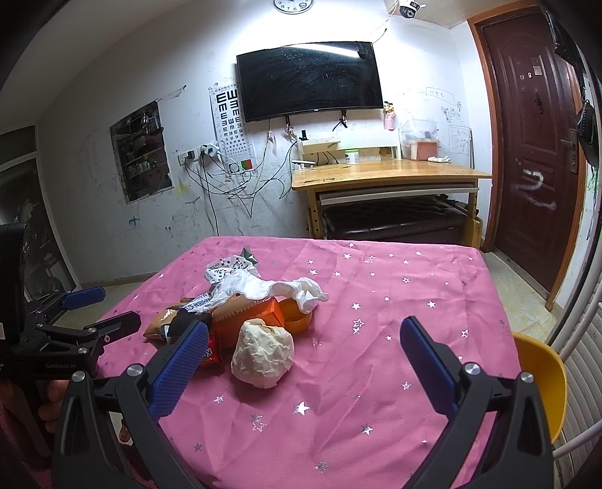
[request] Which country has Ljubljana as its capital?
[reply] Slovenia
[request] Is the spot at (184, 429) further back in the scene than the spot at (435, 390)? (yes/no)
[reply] yes
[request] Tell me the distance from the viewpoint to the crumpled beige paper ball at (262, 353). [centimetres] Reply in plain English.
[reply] About 18.4 cm from the camera.
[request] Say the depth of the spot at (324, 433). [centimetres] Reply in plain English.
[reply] 15.2 cm.
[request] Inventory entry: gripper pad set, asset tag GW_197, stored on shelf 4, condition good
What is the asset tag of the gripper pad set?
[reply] GW_197
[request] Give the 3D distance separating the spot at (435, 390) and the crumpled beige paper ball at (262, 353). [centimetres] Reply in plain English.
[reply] About 14.9 cm apart.
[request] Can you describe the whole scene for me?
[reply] A table covered in a shiny pink cloth with silver stars fills the foreground, with a heap of crumpled paper and wrappers on its left side and black gripper arms with blue pads around it. Behind it, a wooden desk stands against a scuffed white wall that holds a large black TV, an eye chart and a clock. A dark reddish-brown door is on the right.
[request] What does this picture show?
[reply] It shows a pink star-patterned table with a pile of crumpled trash and packaging on it, seen between gripper jaws in a room with a wall-mounted TV and a wooden desk.
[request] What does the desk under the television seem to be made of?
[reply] The desk seems to be made of wood.
